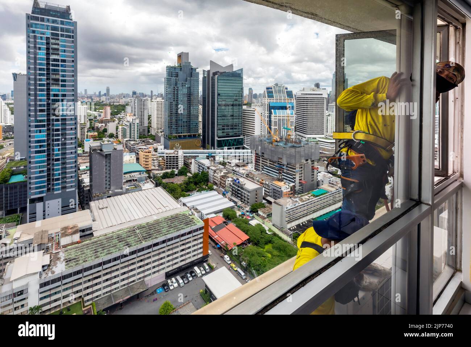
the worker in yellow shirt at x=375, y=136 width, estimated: 0.47 m
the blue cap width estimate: 0.16 m
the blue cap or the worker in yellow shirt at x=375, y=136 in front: The blue cap
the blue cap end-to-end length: 0.31 m
